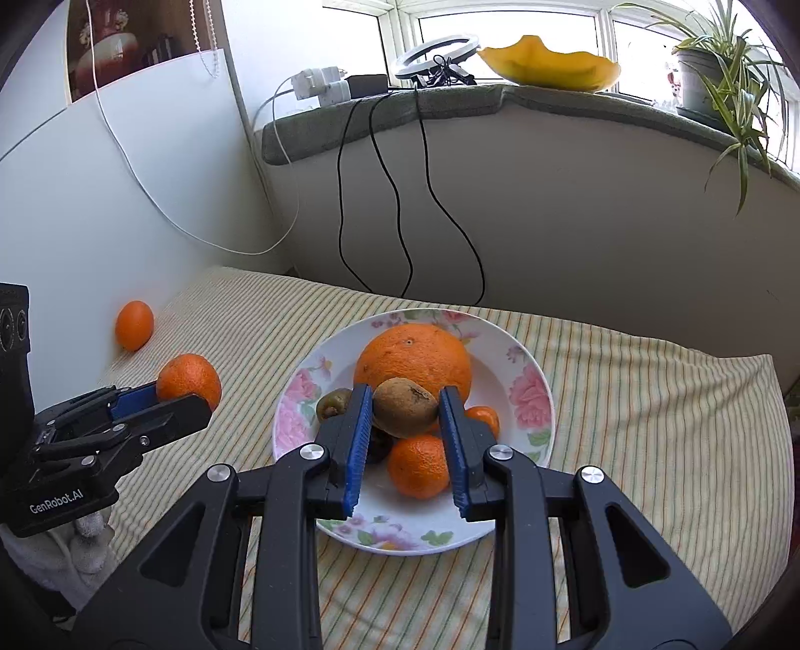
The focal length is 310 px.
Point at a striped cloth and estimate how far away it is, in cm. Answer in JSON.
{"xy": [626, 391], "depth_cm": 18.1}
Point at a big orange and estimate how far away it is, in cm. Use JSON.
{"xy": [420, 353], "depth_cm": 16.8}
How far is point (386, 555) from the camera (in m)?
0.14
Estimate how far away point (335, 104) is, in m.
0.36
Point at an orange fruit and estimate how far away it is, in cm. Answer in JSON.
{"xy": [187, 375], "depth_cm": 11.9}
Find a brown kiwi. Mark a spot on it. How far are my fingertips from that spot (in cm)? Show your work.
Where the fingertips would meet: at (404, 400), depth: about 12.9 cm
Brown kiwi: at (404, 409), depth: about 11.4 cm
Ahead = object depth - fingertip depth = 11.4 - 12.9 = -1.5 cm
Right of the fingertips: about 0.0 cm
Down from the fingertips: about -0.1 cm
Distance = sqrt(ahead^2 + right^2 + down^2) = sqrt((-1.5)^2 + 0.0^2 + (-0.1)^2) = 1.5 cm
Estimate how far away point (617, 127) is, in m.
0.22
